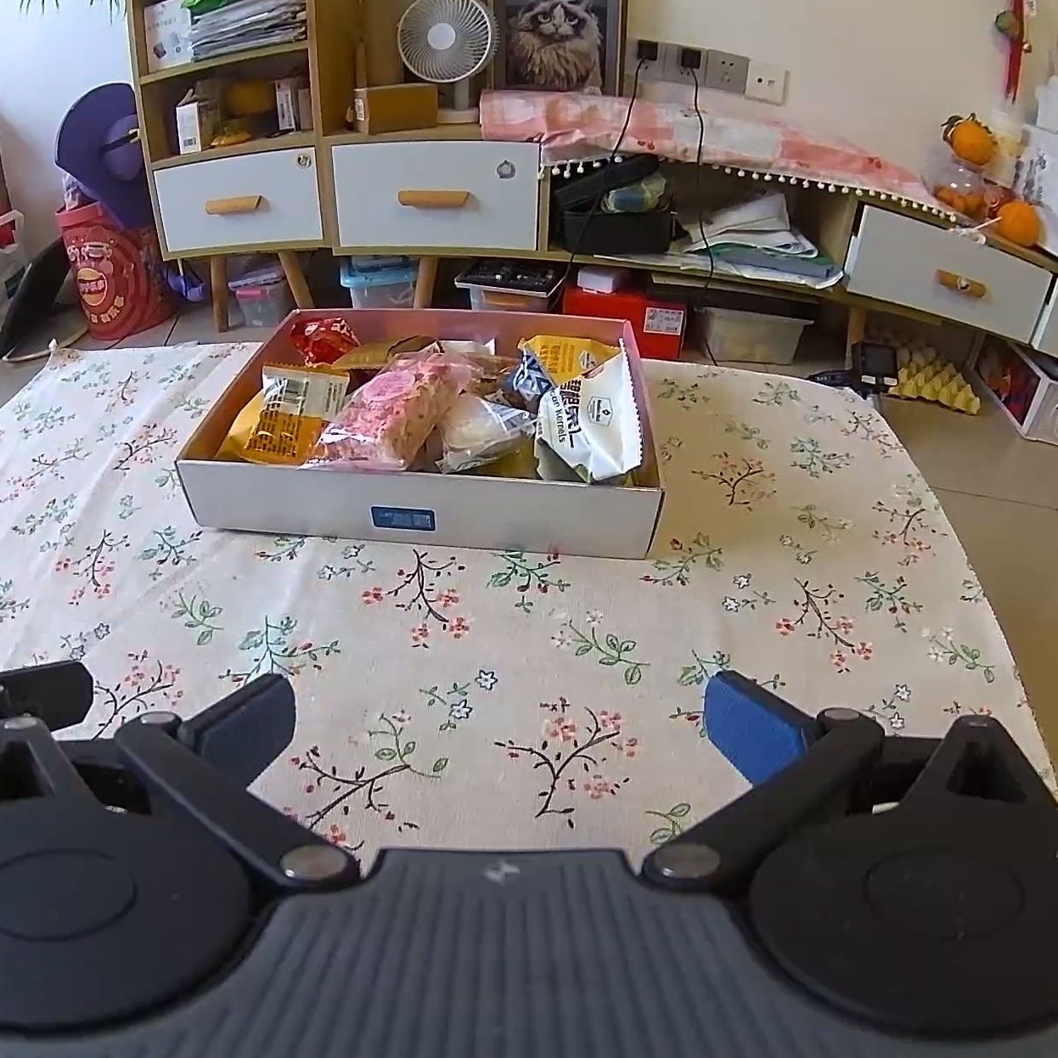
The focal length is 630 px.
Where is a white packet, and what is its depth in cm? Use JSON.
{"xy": [590, 422], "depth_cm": 28.5}
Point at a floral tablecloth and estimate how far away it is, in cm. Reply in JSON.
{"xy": [802, 566], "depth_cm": 32.1}
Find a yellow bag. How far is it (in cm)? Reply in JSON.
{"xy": [289, 418], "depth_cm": 31.6}
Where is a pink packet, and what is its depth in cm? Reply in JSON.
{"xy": [391, 413], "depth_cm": 29.9}
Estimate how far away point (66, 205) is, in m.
1.092
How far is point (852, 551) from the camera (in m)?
0.330
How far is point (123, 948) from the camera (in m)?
0.038
